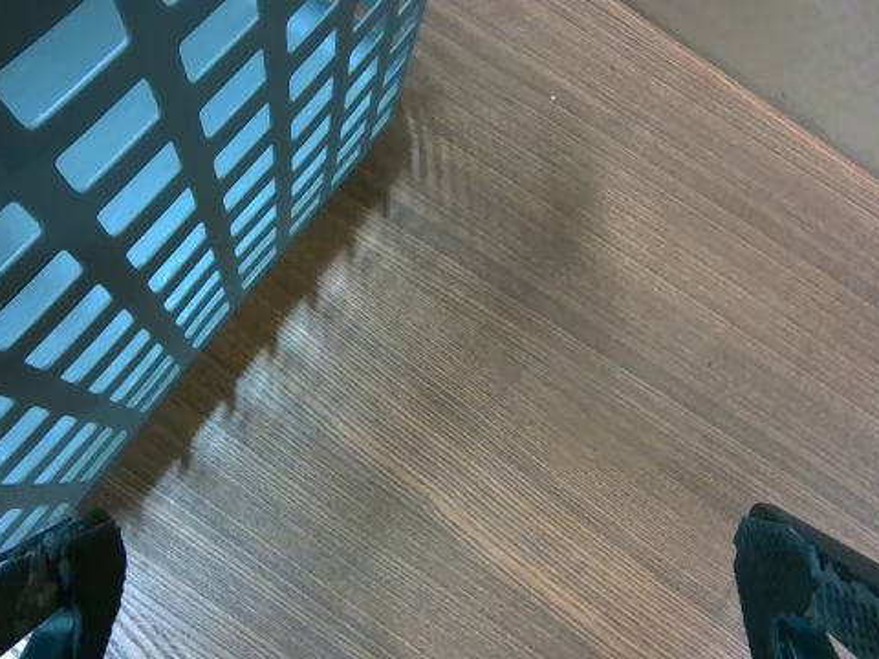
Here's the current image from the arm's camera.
(1) Lining up with the slotted basket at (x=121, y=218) — what's the left/right and up/down move for the gripper in centimetres?
Solution: 7.8 cm left, 3.2 cm up
(2) remaining fingertip advance to the slotted basket in centimetres?
Solution: 7.4 cm
